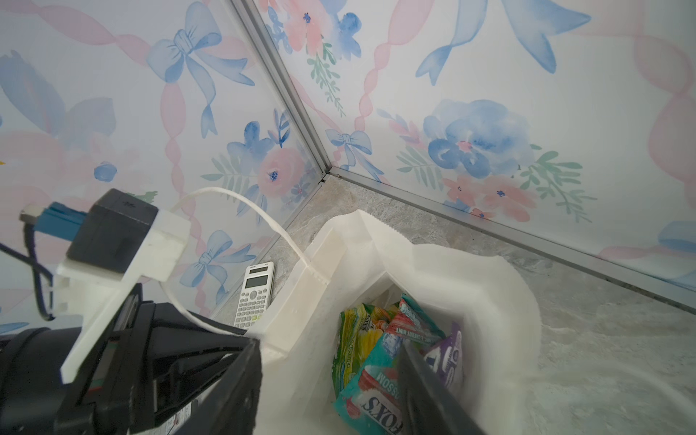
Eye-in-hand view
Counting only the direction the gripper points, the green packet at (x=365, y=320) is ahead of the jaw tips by 19 centimetres.
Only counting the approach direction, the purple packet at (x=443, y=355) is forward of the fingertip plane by 10 centimetres.
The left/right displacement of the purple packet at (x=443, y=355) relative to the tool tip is 12 centimetres right.
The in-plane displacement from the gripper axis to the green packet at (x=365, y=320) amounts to 6 centimetres right and 20 centimetres down.
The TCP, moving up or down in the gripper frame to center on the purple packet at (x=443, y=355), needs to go 14 centimetres down.
